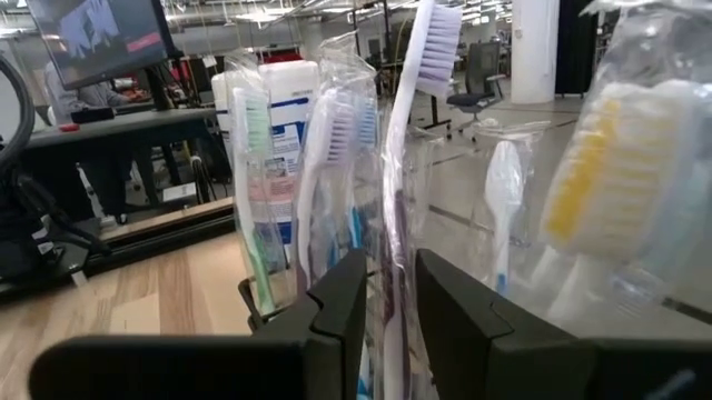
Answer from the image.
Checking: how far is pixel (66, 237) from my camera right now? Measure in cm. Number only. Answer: 45.3
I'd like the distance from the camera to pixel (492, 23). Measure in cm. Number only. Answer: 530.4
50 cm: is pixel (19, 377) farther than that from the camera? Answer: No.
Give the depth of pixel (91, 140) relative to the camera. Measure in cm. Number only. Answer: 79.6
